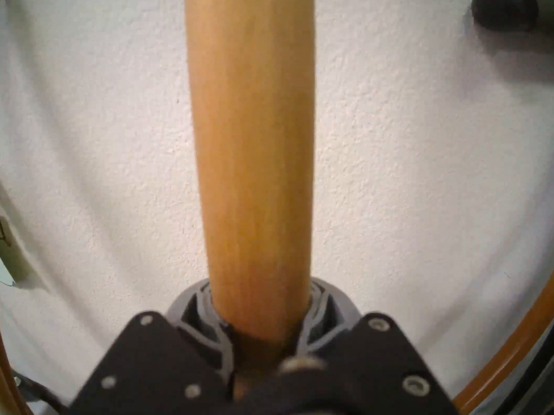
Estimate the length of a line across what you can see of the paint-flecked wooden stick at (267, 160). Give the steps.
Real span ≈ 3.1 cm
Opposite edges: (197, 162), (313, 159)
Span in pixels = sqrt((313 - 197)^2 + (162 - 159)^2) = 116 px
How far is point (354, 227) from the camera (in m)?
0.24
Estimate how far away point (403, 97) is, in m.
0.18
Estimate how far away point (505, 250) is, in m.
0.23
